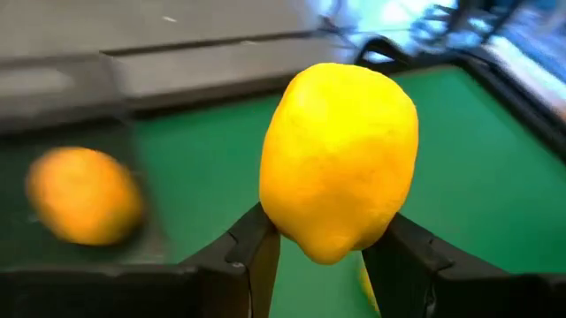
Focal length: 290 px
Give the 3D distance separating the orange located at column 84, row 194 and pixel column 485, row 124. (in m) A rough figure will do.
0.51 m
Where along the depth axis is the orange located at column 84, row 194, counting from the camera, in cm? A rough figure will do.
19 cm
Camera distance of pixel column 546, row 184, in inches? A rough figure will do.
15 in
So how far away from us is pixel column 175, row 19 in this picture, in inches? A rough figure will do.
68 in
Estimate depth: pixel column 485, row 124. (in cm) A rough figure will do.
44 cm
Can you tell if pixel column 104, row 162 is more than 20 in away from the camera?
no
